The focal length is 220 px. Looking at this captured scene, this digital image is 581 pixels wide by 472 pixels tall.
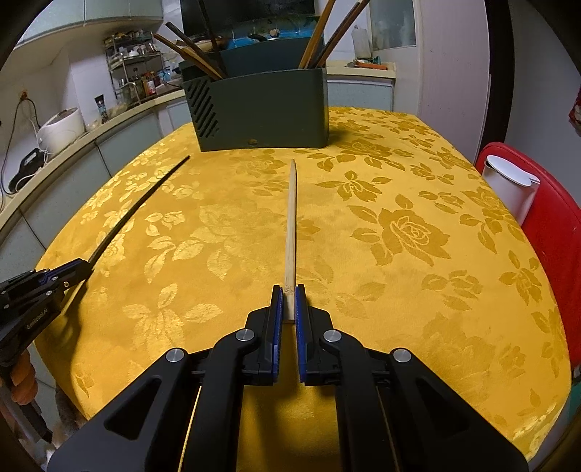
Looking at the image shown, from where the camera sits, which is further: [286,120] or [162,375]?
[286,120]

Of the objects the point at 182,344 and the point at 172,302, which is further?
the point at 172,302

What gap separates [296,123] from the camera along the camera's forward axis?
0.891ft

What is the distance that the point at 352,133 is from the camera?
1.092 feet

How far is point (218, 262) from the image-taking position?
0.157 metres

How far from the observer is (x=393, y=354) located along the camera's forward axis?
0.218 ft

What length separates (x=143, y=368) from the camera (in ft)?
0.321

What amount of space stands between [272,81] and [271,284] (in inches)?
9.70

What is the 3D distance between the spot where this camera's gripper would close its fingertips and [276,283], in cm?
1.6

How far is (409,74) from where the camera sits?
0.562m

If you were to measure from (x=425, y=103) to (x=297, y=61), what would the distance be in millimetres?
594

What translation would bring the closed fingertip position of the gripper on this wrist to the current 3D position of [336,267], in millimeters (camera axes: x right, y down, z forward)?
(30, -17, 15)

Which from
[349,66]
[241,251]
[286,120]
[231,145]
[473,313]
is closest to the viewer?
[473,313]

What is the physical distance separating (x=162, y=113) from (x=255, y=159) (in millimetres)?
1060

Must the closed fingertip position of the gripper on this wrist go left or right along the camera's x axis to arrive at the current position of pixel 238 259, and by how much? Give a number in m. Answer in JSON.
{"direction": "left", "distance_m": 0.037}

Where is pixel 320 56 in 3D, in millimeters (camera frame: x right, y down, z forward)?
(39, -219, 201)

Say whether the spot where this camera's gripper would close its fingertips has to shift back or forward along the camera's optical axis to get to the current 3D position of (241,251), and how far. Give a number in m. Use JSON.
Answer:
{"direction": "forward", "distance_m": 0.034}

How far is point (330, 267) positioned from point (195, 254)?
0.340 feet

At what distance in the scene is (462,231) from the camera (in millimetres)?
153

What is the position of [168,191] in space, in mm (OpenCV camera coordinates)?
(-151, -59, 250)

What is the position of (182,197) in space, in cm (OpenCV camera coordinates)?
(-12.1, -4.6, 23.2)

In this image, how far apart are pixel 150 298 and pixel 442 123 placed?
91.5 cm

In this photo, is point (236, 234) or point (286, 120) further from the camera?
point (286, 120)

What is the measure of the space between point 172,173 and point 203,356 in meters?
0.297

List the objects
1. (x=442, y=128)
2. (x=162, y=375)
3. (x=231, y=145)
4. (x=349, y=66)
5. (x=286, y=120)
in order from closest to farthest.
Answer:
1. (x=162, y=375)
2. (x=286, y=120)
3. (x=231, y=145)
4. (x=442, y=128)
5. (x=349, y=66)

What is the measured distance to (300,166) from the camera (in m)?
0.252

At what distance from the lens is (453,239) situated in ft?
0.487
